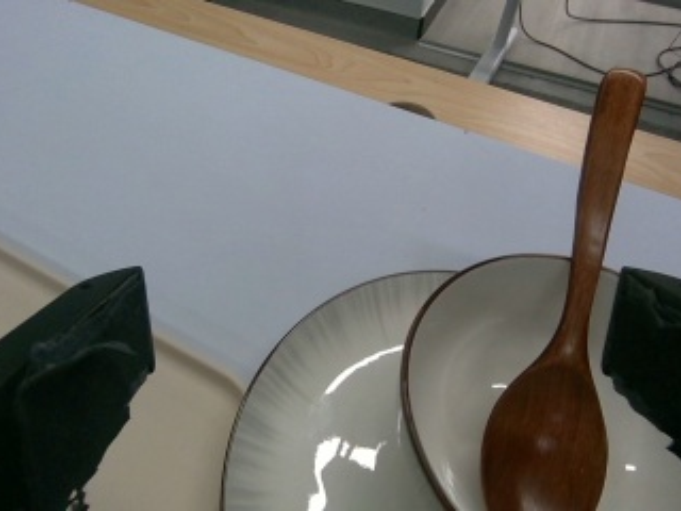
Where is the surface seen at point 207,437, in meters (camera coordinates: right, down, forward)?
(-0.058, 0.079, 0.200)

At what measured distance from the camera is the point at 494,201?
29.3 centimetres

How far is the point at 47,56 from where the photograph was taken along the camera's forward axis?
1.240 ft

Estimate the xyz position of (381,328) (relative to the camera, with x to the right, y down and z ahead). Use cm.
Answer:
(2.0, 3.5, 21.9)

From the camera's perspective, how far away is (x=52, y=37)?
39.5cm

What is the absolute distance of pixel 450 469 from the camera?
0.581 ft

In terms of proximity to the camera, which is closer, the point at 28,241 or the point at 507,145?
the point at 28,241

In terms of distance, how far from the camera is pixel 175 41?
0.397m

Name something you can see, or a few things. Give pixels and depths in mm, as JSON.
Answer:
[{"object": "bowl", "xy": [511, 352], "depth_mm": 191}, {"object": "wooden spoon", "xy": [567, 352], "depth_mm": 165}]

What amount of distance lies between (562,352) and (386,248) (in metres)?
0.123

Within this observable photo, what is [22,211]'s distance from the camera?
278 mm

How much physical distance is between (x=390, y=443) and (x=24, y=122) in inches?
13.06

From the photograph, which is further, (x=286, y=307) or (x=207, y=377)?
(x=286, y=307)

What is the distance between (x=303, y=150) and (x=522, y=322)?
19.2 centimetres

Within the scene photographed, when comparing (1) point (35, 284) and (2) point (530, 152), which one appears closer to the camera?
(1) point (35, 284)

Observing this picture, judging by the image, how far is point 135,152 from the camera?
0.312 meters

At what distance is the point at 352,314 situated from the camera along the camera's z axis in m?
0.214

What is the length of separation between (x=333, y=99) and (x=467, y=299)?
23.0 centimetres
